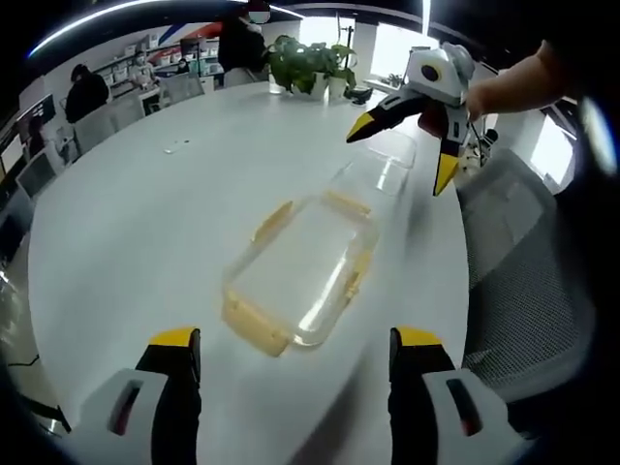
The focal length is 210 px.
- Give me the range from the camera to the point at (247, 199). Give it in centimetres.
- About 26.4 cm.
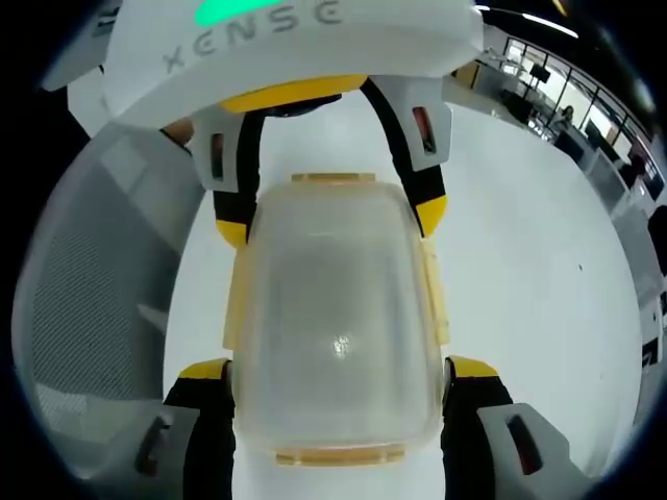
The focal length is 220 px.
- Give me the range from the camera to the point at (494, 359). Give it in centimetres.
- About 15.7 cm.
